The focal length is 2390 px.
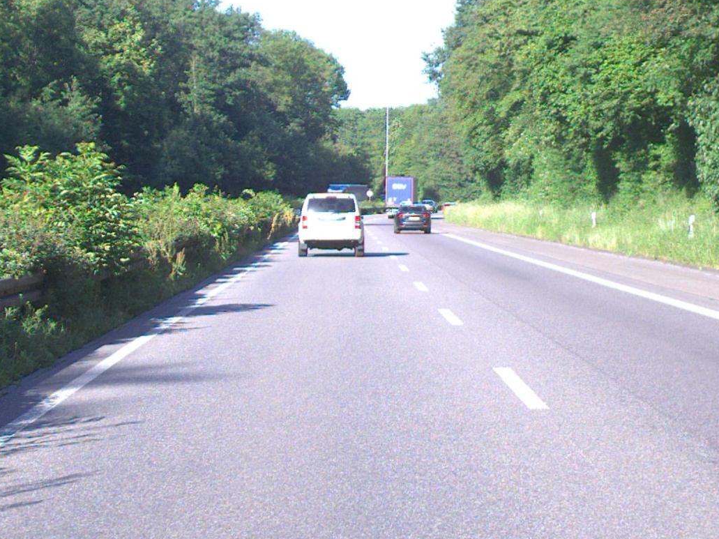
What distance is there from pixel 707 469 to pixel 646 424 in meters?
2.91

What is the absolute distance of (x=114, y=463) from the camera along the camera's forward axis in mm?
14398

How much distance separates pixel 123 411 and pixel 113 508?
5.78m

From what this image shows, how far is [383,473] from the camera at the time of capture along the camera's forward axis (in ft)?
45.6

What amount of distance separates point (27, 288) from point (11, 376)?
4.51 m

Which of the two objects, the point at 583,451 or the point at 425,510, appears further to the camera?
the point at 583,451

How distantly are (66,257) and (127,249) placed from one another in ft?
14.8

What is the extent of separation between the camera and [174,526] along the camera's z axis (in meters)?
11.6

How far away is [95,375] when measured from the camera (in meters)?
21.3

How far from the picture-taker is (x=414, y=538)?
1118 cm

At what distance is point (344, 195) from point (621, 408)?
153ft

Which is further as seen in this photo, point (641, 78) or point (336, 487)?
point (641, 78)

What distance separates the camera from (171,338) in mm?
27613

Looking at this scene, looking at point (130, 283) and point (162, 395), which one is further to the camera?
point (130, 283)

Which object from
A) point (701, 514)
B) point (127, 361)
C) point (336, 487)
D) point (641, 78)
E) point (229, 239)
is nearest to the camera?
point (701, 514)

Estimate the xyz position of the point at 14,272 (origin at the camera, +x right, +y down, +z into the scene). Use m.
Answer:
(-3.31, 0.03, 22.94)

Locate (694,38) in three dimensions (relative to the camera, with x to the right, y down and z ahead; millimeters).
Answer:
(9315, -6375, 66197)

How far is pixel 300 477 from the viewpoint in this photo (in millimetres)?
13669

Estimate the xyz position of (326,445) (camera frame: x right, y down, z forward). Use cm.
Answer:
(-21, 113, 1546)

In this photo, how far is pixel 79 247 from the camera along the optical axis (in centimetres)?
2520

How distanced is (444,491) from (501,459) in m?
1.63

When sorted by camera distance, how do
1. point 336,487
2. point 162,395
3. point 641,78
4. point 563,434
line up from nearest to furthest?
1. point 336,487
2. point 563,434
3. point 162,395
4. point 641,78

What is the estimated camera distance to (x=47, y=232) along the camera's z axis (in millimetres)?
24691
